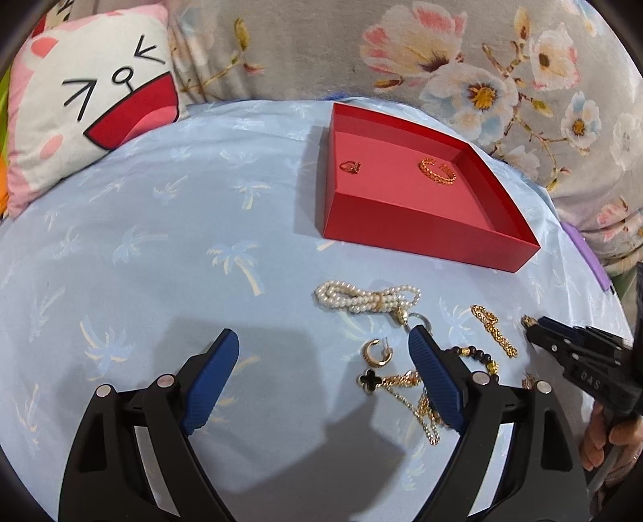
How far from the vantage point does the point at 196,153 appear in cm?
26.7

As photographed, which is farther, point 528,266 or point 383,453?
point 528,266

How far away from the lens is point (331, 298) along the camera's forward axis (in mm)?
156

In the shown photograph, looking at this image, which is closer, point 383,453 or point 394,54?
point 383,453

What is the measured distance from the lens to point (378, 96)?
15.73 inches

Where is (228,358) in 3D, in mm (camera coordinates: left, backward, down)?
(41, -96, 43)

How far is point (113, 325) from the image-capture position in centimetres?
11.2

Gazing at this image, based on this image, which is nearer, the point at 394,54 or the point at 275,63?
the point at 394,54

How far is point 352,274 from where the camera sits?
0.183 m

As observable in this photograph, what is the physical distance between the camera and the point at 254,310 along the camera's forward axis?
0.146 meters

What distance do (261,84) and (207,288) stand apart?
431 millimetres

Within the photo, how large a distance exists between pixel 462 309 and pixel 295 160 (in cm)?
25.2

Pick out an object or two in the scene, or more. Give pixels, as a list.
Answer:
- black clover chain [370, 382]
- cat-face pillow [93, 100]
- pearl bracelet [366, 298]
- hoop earring [376, 353]
- purple strip [585, 257]

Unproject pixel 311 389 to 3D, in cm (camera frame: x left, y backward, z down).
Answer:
(0.5, -12.0, 6.9)

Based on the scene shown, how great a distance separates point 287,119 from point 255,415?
0.401 metres

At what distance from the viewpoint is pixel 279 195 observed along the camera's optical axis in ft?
0.777

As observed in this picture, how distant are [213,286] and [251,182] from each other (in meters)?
0.137

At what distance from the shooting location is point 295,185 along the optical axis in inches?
10.03
